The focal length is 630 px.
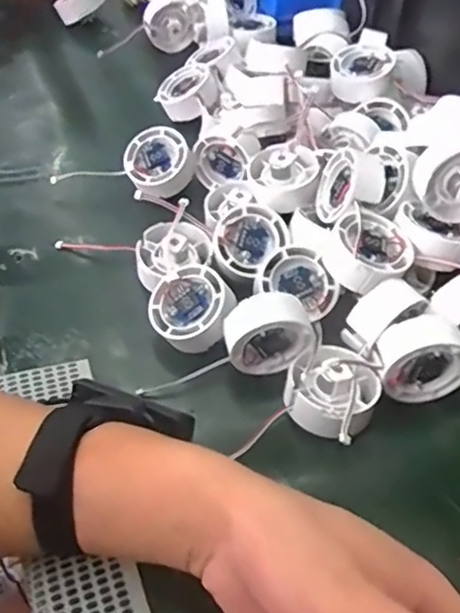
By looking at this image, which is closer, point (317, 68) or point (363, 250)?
point (363, 250)

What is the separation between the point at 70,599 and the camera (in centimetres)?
30.5

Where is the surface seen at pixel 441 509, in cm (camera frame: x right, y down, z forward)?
(11.5, 11.1, 34.9)

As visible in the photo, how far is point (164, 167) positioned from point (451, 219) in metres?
0.225

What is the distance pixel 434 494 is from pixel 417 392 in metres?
0.065

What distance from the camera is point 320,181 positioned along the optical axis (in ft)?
1.549

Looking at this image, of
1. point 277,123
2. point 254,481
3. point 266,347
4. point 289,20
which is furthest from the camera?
point 289,20

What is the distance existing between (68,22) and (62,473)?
0.603 meters

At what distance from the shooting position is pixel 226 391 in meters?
0.417

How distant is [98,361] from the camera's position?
1.369ft

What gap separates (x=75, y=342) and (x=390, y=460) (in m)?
0.215

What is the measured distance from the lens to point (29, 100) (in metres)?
0.622

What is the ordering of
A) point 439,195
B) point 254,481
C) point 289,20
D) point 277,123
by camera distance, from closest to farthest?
point 254,481
point 439,195
point 277,123
point 289,20

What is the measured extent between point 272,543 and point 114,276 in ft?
0.857

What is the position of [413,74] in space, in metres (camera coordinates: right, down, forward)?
(0.170, -0.217, 0.596)

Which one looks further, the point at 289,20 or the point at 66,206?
the point at 289,20

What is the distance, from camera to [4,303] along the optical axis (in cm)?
44.4

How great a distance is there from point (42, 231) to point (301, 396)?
25.5 centimetres

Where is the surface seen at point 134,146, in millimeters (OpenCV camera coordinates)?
(-80, -133, 518)

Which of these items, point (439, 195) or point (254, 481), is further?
point (439, 195)

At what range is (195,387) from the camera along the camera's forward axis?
41.3 cm

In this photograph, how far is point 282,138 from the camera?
0.515 metres

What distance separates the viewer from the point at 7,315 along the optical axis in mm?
438
